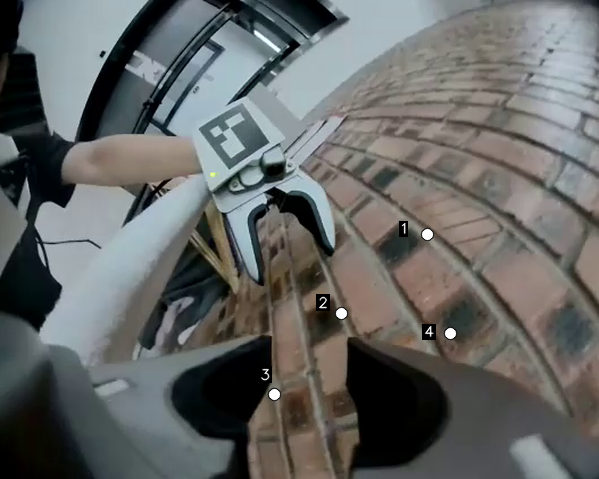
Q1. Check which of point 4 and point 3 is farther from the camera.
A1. point 3

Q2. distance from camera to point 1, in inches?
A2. 6.1

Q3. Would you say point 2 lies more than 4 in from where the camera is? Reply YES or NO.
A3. YES.

